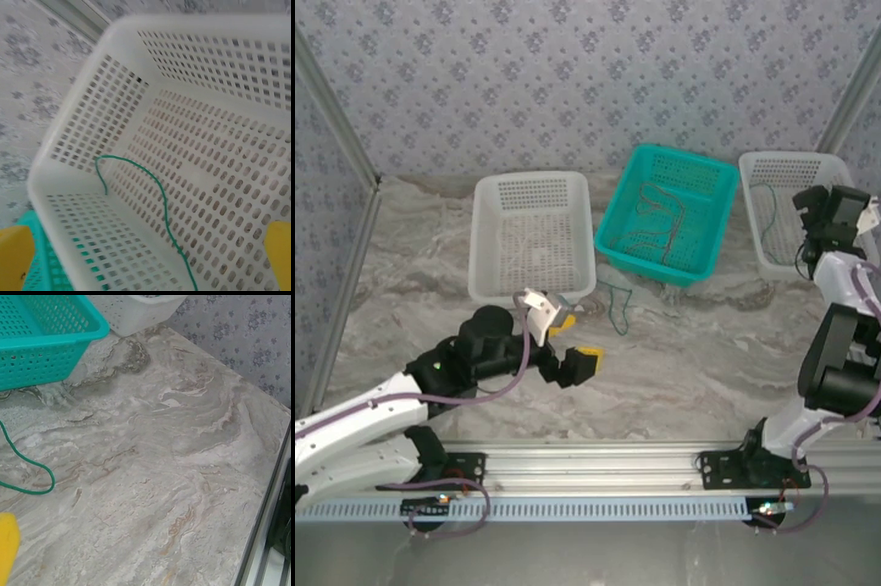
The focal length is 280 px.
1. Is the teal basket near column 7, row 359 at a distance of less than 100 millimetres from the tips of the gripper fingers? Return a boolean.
False
